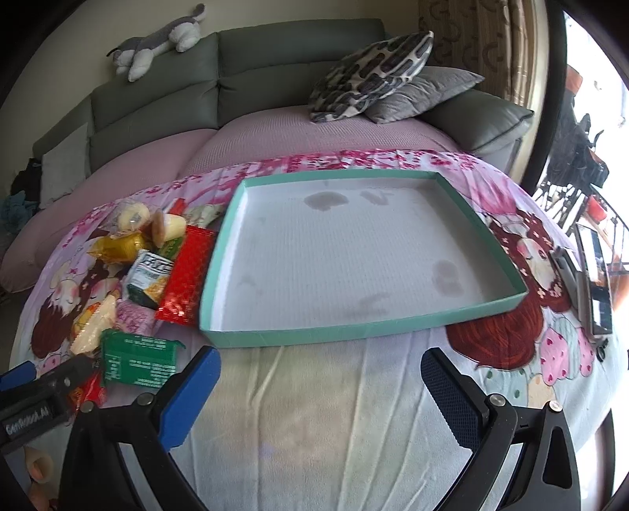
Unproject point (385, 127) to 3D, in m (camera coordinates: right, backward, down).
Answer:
(0.169, -0.509, -0.379)

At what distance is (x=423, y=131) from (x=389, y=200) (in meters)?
0.394

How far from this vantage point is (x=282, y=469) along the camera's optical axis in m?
0.122

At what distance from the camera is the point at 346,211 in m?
0.291

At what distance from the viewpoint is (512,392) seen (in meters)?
0.137

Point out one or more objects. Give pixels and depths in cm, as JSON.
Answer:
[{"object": "cartoon-print blanket", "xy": [314, 394], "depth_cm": 15.9}, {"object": "red foil packet", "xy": [184, 276], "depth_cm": 20.2}, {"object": "teal tray", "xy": [463, 314], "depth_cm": 17.2}]

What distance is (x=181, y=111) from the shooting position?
0.728 metres

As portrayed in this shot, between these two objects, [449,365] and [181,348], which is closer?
[449,365]

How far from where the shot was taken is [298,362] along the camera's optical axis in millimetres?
176

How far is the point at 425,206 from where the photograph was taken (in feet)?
0.970

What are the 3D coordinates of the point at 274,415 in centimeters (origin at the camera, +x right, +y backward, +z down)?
(-3.1, -14.9, 9.7)

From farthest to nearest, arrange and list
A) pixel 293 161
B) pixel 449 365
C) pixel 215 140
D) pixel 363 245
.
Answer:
pixel 215 140 > pixel 293 161 > pixel 363 245 > pixel 449 365

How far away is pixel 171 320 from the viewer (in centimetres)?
17.6

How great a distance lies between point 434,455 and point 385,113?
67.8cm

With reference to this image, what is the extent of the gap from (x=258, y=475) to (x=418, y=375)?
0.137m

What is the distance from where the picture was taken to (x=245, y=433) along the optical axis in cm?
13.9

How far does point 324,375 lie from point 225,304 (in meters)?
0.110

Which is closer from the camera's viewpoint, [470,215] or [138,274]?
[138,274]
